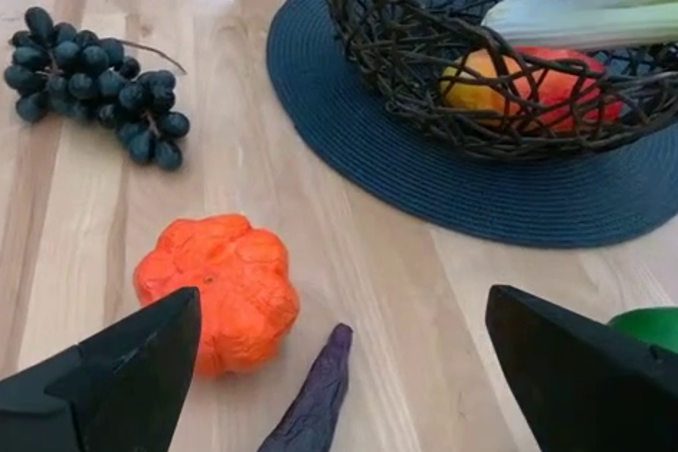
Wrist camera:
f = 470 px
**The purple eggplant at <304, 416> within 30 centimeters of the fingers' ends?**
yes

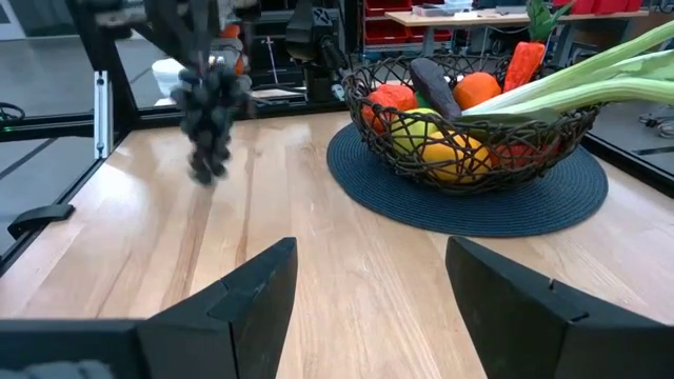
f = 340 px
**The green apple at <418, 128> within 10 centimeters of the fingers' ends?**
no

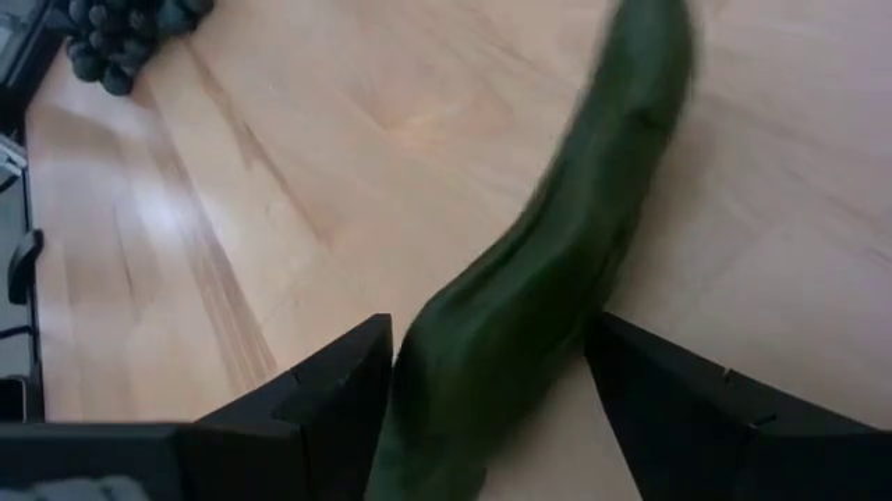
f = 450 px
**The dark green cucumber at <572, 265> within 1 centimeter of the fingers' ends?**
no

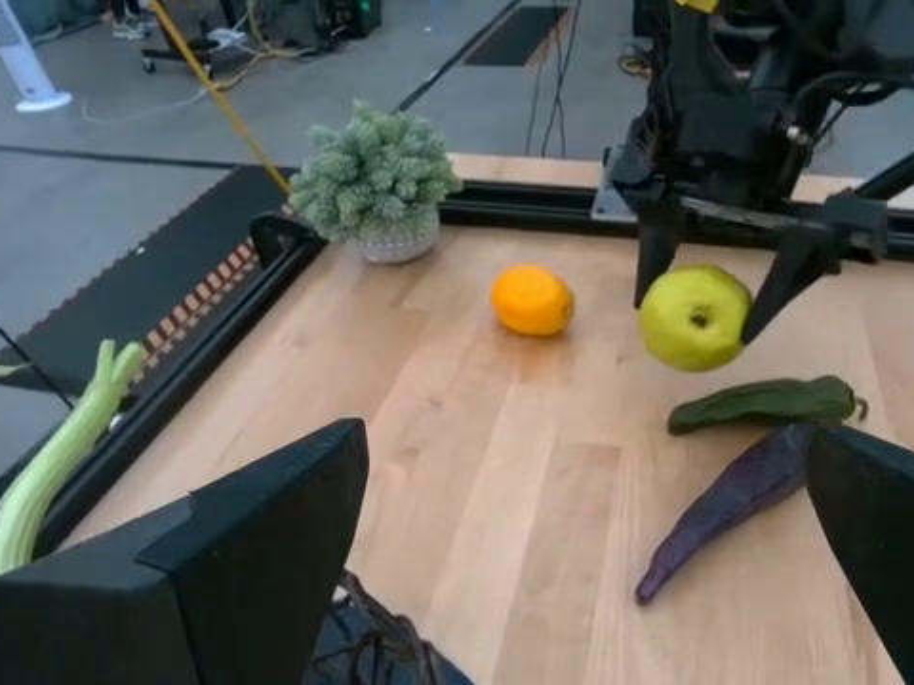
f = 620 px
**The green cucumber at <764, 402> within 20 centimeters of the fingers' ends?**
no

